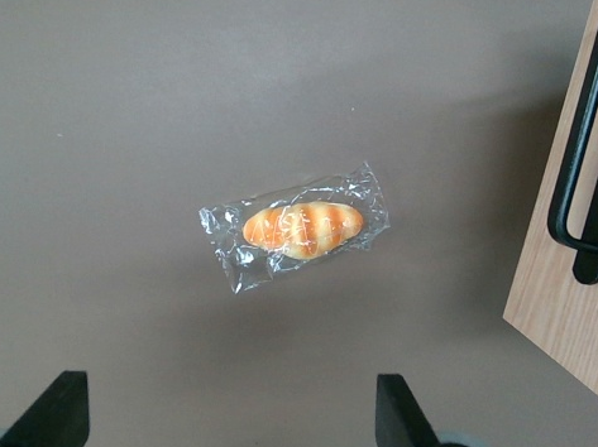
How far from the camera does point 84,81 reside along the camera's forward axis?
518mm

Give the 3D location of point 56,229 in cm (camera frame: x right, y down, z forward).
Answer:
(-27.6, 0.7, 53.8)

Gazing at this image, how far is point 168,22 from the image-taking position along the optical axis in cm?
51.4

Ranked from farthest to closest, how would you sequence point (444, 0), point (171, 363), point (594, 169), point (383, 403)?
point (171, 363) → point (444, 0) → point (594, 169) → point (383, 403)

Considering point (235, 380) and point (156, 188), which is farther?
point (235, 380)

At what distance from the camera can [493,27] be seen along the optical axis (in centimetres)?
53.9

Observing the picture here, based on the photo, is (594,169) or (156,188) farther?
(156,188)

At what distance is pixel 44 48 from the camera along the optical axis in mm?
509

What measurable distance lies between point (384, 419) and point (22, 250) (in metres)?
0.53

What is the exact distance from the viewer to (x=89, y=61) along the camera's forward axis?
51.5 centimetres

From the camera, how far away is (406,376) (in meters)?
0.59

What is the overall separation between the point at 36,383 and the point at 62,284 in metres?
0.12

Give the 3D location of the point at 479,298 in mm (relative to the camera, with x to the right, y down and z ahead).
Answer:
(207, 86, 584)

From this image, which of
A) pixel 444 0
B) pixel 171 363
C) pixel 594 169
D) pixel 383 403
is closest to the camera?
pixel 383 403

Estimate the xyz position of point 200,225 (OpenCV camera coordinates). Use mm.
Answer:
(-111, 2, 547)

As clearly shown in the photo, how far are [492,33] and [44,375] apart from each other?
2.097ft

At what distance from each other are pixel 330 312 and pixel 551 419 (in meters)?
0.30

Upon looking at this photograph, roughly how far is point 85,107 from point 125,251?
0.548ft

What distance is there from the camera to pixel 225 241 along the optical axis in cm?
54.8

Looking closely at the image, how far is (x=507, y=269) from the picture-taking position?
0.58 metres

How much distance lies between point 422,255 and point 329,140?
16.9cm

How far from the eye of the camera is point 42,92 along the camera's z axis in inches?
20.33

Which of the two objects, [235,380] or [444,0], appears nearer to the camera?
[444,0]
